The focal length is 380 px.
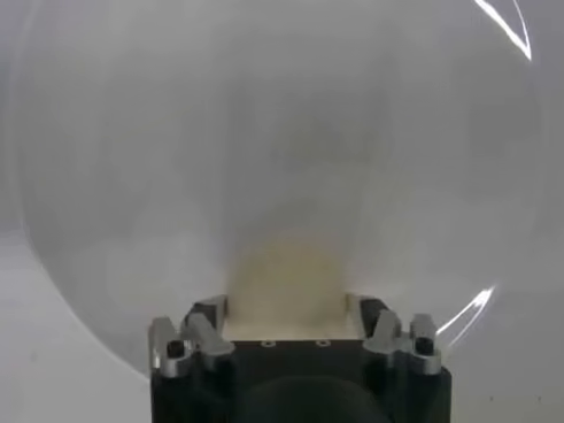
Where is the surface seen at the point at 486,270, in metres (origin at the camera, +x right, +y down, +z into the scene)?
(0.141, 0.041, 0.264)

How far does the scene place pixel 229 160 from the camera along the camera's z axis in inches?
8.81

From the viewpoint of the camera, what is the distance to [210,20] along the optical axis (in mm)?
212

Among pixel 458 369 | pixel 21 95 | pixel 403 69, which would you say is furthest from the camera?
pixel 458 369

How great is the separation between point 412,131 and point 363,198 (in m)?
0.05

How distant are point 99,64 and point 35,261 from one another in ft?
0.38

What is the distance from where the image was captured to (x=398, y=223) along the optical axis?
248mm

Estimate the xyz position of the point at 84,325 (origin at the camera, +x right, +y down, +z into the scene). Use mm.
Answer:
(-116, 67, 215)

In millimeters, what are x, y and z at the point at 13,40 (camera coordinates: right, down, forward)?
(-145, -92, 199)

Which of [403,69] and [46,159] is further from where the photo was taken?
[403,69]

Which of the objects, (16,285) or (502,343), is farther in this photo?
(502,343)

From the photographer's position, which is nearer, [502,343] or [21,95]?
[21,95]

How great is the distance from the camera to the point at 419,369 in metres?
0.15

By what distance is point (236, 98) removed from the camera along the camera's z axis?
8.71 inches

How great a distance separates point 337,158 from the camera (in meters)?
0.24

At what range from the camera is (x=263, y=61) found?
222mm

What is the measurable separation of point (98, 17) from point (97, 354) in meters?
0.19

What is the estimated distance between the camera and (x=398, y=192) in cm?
24.7

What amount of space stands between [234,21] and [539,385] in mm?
336

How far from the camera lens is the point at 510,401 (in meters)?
0.28

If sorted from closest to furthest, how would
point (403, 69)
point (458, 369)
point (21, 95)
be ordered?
point (21, 95)
point (403, 69)
point (458, 369)

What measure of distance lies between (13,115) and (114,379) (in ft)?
0.53

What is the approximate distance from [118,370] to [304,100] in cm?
19.9
